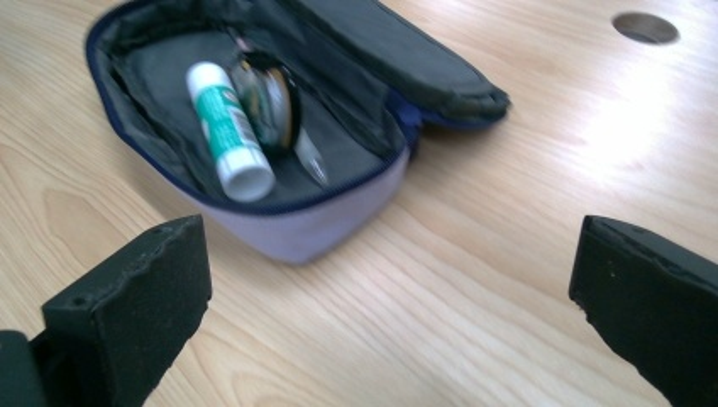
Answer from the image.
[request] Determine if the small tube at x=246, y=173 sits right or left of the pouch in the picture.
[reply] Left
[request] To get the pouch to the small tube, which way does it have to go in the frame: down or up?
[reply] Down
